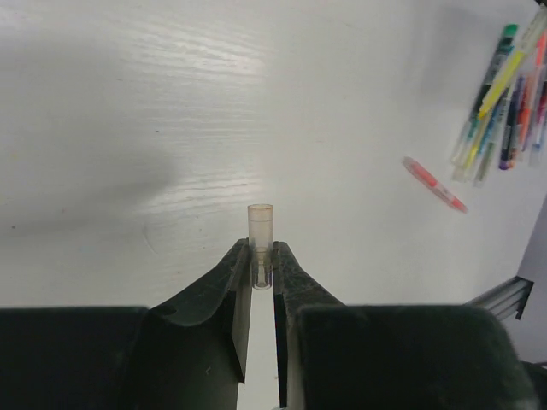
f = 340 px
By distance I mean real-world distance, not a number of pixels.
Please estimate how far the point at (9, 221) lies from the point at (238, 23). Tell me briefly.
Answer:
My estimate is 14.0 centimetres.
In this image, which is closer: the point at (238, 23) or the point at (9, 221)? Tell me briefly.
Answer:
Going with the point at (9, 221).
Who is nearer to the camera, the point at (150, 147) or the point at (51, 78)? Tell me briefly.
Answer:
Pretty sure it's the point at (51, 78).
